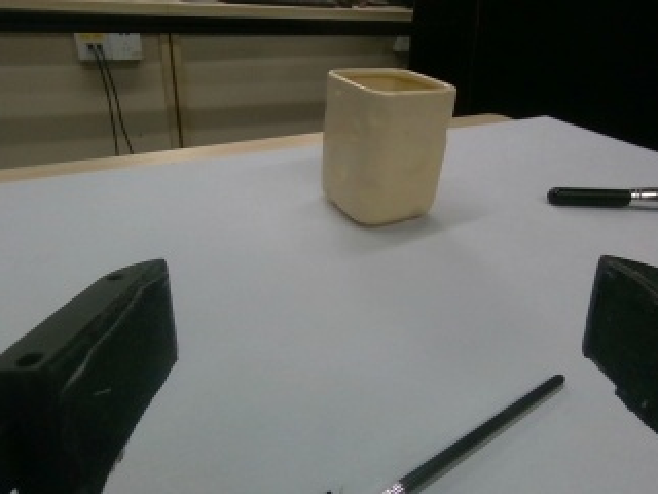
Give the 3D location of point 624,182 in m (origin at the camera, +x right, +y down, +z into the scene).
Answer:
(0.331, -0.073, 0.491)

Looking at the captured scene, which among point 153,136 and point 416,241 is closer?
point 416,241

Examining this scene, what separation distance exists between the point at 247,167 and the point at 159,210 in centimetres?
11.7

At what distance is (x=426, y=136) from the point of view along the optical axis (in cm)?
33.6

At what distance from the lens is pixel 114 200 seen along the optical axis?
0.379 meters

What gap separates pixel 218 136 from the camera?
1604 mm

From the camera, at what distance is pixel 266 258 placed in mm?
318

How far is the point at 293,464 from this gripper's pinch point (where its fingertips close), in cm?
11.4

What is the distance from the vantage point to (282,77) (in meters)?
1.622

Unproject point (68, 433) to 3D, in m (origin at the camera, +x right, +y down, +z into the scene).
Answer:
(-0.035, 0.025, 0.061)

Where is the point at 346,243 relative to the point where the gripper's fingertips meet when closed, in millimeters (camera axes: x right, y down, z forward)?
(2, -10, 230)

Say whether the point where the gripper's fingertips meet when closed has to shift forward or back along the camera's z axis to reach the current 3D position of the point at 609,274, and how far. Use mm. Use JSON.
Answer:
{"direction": "back", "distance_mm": 28}

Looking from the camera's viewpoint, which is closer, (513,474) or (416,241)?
(513,474)

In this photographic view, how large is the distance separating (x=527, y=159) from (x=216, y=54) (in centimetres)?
122.4

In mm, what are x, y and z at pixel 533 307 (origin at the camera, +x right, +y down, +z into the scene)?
(133, 40, 288)

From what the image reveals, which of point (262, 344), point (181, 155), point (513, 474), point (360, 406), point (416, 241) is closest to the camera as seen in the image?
point (513, 474)

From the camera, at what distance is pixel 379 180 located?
33.7 cm

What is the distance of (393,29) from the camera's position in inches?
53.18

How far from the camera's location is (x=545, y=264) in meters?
0.334

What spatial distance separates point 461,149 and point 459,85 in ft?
3.623

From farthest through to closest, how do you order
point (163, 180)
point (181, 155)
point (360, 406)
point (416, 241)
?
point (181, 155)
point (163, 180)
point (416, 241)
point (360, 406)

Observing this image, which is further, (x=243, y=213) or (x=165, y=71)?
(x=165, y=71)

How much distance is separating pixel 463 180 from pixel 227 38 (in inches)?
49.39

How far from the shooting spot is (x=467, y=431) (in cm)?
20.5

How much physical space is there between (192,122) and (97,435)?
1.588 m

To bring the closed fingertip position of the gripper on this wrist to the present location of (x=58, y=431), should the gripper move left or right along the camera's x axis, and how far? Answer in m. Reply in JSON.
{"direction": "left", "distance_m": 0.047}

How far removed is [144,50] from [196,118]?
26.1 centimetres
